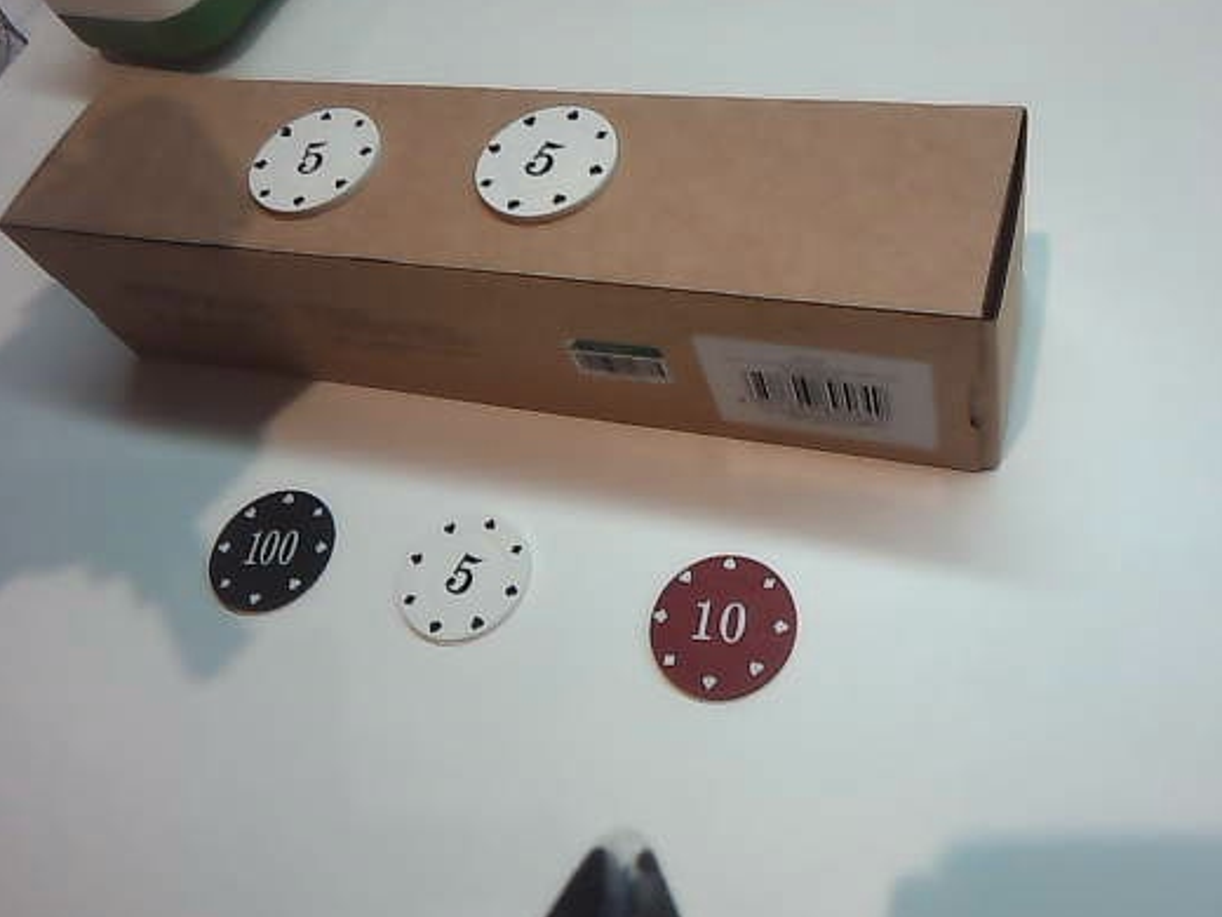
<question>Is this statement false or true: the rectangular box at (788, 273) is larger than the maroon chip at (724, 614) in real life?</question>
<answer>True.</answer>
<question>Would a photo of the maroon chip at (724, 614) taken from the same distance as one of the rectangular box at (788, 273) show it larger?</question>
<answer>No.</answer>
